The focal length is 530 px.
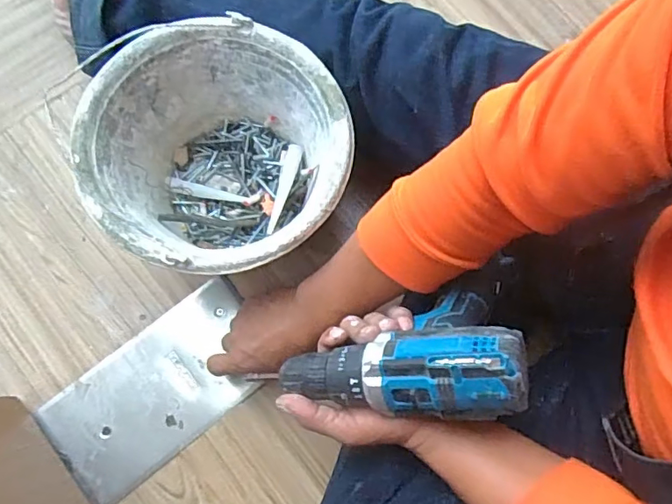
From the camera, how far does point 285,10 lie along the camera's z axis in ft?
1.838

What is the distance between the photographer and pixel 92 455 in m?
0.543

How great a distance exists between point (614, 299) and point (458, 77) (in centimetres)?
23.5

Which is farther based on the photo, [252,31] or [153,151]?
[153,151]

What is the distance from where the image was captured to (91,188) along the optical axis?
1.532 ft

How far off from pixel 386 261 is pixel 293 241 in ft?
0.283

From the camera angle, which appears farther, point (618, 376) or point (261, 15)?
point (261, 15)

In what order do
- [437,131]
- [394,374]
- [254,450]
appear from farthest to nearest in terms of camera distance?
[254,450] → [437,131] → [394,374]

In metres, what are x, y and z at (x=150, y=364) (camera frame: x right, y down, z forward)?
(-0.201, 0.122, 0.575)

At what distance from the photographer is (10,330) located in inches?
22.79

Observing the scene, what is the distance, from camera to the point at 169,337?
58.2 centimetres

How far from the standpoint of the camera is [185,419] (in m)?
0.560

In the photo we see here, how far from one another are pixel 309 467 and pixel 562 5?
25.64 inches

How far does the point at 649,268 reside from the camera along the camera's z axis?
0.339m

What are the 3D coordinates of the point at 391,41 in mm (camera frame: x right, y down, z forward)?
(51, -192, 485)

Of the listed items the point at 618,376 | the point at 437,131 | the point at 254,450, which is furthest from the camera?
the point at 254,450

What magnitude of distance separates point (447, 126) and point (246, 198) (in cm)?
23.1

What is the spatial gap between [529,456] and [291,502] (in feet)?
0.863

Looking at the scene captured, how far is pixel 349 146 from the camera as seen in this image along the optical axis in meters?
0.482

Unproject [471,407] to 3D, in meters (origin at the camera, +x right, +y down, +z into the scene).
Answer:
(0.095, 0.108, 0.367)

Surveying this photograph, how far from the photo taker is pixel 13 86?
25.53 inches

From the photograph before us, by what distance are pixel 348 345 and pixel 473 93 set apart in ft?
0.821

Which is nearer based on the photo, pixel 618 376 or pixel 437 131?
pixel 618 376
